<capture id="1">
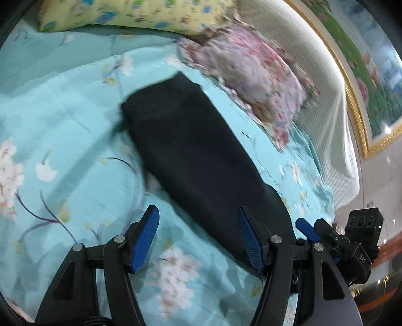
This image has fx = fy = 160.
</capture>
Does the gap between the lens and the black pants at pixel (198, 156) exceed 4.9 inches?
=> Yes
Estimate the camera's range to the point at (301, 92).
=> About 15.0 inches
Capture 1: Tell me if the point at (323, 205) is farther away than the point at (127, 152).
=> Yes
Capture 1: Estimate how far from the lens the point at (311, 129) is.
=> About 19.6 inches
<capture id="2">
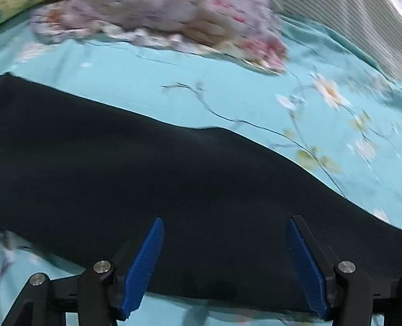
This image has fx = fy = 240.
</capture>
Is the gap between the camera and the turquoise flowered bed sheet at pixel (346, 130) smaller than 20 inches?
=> Yes
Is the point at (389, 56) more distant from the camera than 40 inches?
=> No
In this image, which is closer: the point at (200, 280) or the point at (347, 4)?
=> The point at (200, 280)
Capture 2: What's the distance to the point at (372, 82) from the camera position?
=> About 19.3 inches
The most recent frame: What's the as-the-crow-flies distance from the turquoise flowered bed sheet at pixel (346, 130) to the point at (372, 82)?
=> About 10.6 inches
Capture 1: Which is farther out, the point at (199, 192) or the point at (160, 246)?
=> The point at (199, 192)
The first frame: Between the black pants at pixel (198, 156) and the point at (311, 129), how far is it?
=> About 23.3 inches
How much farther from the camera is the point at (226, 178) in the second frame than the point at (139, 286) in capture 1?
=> 4.3 inches
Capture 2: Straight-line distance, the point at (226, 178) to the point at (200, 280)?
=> About 3.5 inches
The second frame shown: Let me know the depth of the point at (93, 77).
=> About 10.5 inches
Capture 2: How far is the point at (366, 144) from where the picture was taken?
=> About 14.6 inches
